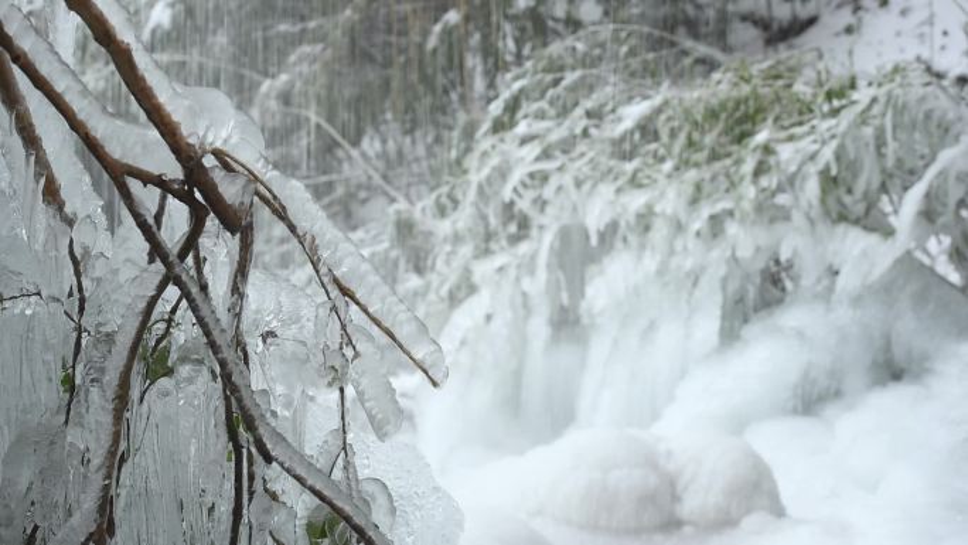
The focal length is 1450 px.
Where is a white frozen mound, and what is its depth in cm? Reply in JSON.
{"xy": [634, 483], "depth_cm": 318.3}
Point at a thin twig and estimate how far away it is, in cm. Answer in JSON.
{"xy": [77, 327], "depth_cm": 141.3}
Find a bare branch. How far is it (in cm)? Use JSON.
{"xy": [319, 262], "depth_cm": 136.6}
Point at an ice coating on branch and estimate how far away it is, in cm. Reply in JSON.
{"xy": [360, 275], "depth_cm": 138.6}
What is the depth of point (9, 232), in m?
1.49
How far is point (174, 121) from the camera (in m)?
1.30
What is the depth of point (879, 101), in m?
4.29
